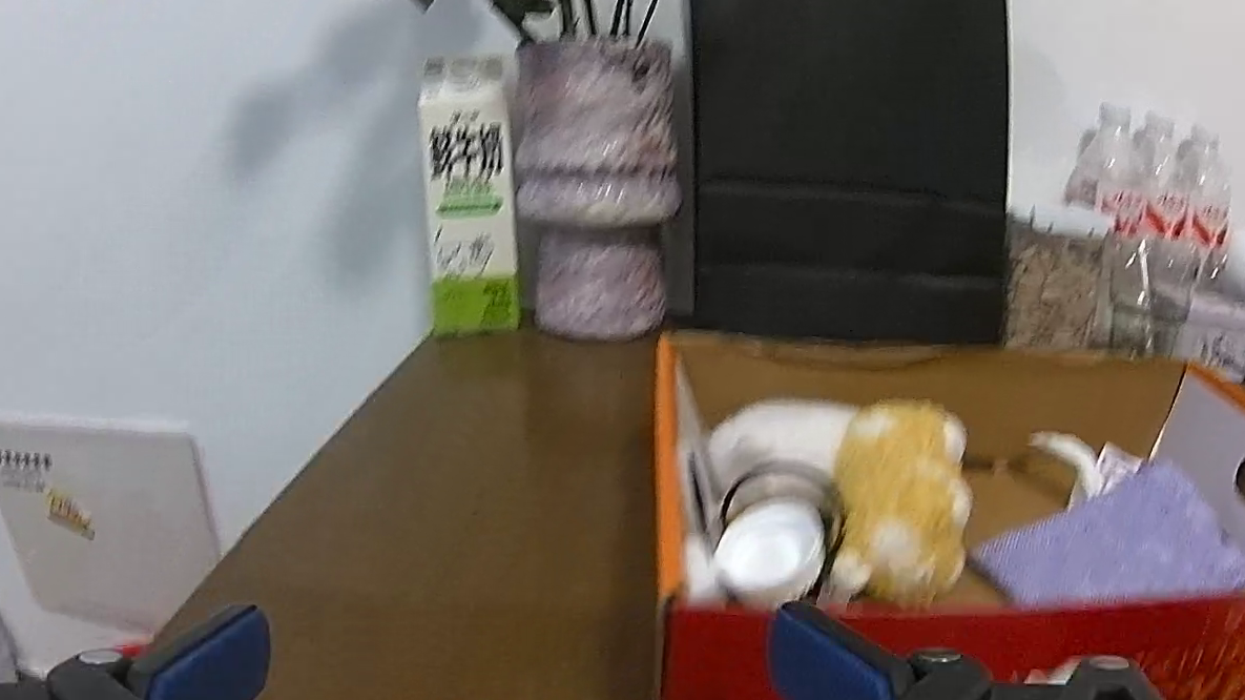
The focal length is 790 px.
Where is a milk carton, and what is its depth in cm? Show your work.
Location: (470, 194)
Edge pixels: (426, 197), (513, 193)
Size in the image = sqrt((513 - 426)^2 + (197 - 193)^2) = 87 px
True size: about 7.2 cm
Depth = focal length * true size / size in the image = 790 * 7.2 / 87 = 65.4 cm
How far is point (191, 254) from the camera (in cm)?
81.1
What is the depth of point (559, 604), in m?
0.314
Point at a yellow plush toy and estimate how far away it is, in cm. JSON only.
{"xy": [906, 490], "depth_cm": 27.6}
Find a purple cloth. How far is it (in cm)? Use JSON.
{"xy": [1126, 541], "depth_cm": 27.6}
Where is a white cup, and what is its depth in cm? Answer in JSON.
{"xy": [774, 546], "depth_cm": 28.0}
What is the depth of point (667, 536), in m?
0.220
